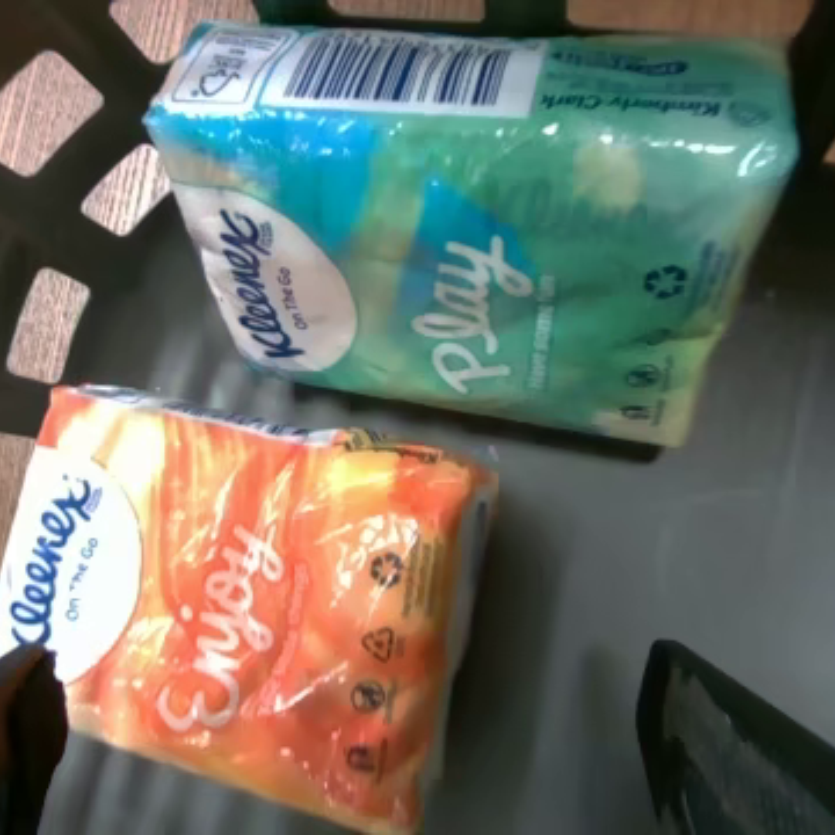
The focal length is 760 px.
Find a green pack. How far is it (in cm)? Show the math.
Position in the image: (476, 207)
Edge pixels: (186, 218), (754, 245)
Size in pixels = √((754 - 186)² + (245 - 218)²) = 569 px
True size ≈ 7.0 cm
Depth = focal length · true size / size in pixels = 760 · 7.0 / 569 = 9.3 cm
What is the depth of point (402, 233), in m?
0.093
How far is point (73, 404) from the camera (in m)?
0.119
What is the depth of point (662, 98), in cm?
7.9
